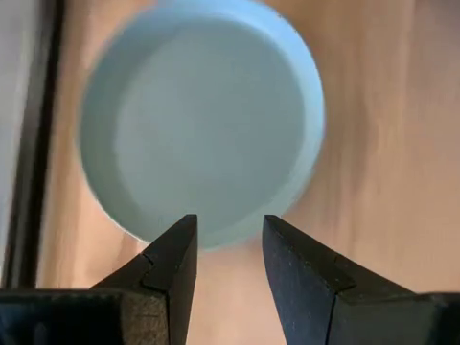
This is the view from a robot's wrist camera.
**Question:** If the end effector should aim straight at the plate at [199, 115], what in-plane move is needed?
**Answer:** 0.6 inches to the left; 0.7 inches up.

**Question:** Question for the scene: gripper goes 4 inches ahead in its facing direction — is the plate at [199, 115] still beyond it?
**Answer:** Yes.

